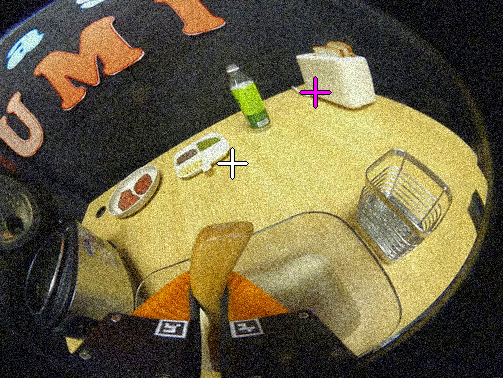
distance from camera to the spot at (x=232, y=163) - 0.448 m
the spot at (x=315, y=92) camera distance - 0.503 m
